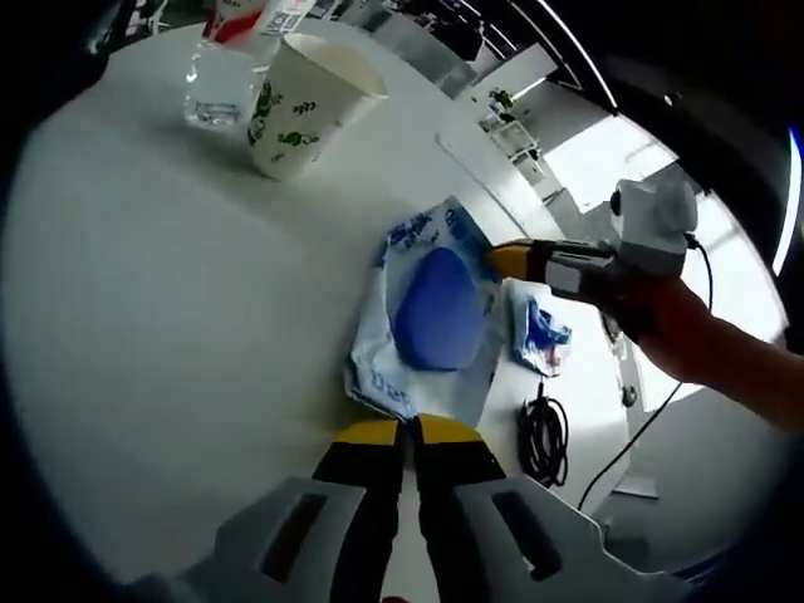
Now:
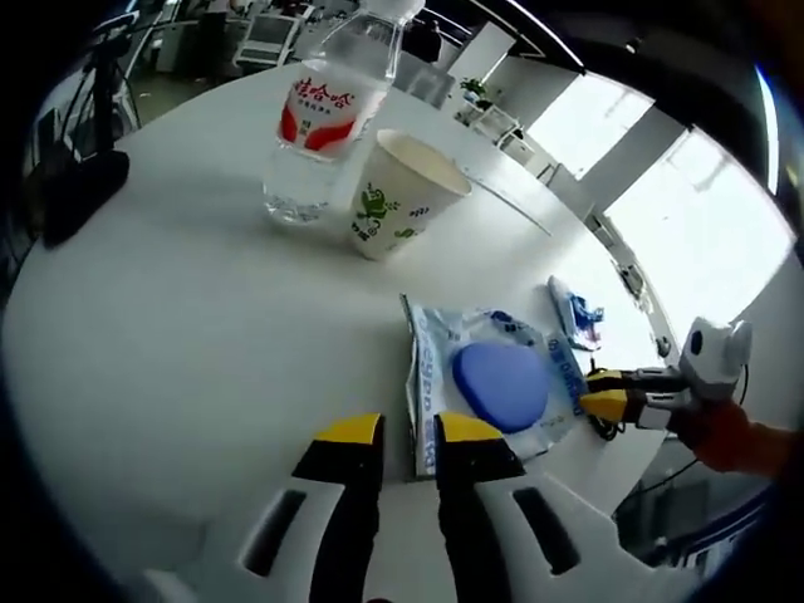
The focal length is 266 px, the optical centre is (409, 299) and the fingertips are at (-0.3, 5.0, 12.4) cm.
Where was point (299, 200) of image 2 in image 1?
[203, 97]
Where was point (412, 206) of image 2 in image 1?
[297, 101]
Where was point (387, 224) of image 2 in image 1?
[271, 124]
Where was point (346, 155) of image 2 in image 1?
[259, 55]
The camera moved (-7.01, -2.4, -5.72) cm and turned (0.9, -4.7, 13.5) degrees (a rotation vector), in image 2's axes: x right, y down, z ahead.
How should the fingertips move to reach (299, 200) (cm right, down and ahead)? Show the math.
Same point in image 1: (203, 97)
Lens distortion: too large to triangulate
Estimated depth ≈ 15.8 cm
Right of the camera ≈ -7.4 cm
Down from the camera ≈ -6.6 cm
Offset = (right, down, depth) − fingertips = (-7.4, -6.6, 15.8) − (-0.3, 5.0, 12.4) = (-7.1, -11.6, 3.4) cm
Between the fingers? no
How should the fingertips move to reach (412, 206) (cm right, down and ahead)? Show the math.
Same point in image 1: (297, 101)
Lens distortion: too large to triangulate
Estimated depth ≈ 15.7 cm
Right of the camera ≈ 0.2 cm
Down from the camera ≈ -5.7 cm
Offset = (right, down, depth) − fingertips = (0.2, -5.7, 15.7) − (-0.3, 5.0, 12.4) = (0.5, -10.7, 3.3) cm
Between the fingers? no
